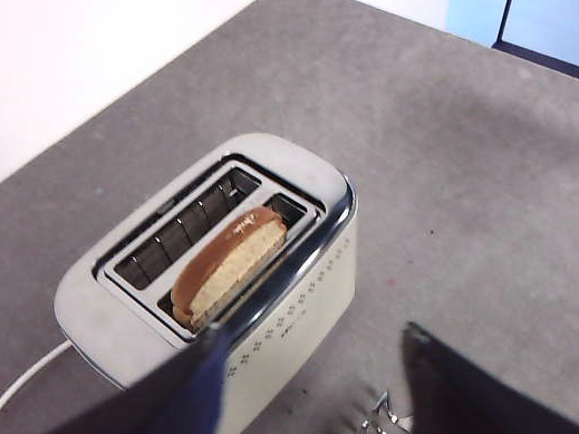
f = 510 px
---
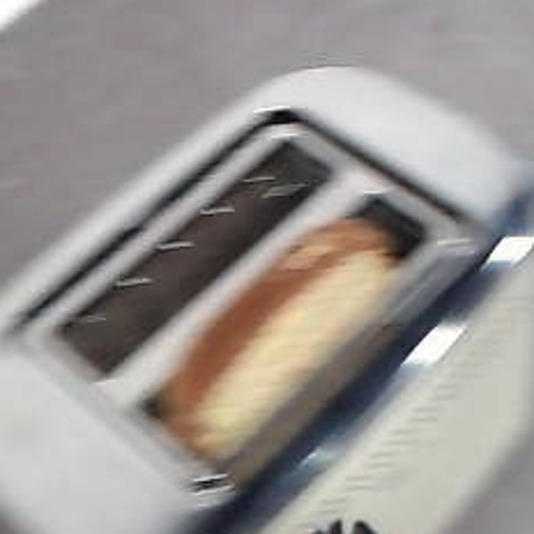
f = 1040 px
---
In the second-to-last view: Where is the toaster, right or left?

left

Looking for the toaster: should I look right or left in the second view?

left

